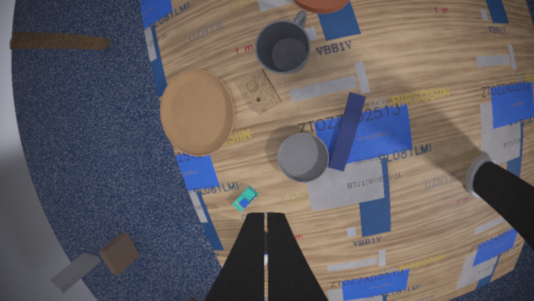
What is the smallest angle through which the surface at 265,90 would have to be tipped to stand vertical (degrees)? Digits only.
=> 90
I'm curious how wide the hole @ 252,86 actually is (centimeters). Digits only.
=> 2.2
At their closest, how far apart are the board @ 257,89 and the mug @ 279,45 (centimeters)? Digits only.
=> 1.8
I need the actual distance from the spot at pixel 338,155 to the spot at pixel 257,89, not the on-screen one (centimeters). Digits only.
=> 17.9
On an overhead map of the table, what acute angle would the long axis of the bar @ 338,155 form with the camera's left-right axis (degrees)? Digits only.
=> 78
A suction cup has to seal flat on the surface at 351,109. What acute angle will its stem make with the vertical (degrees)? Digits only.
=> 0
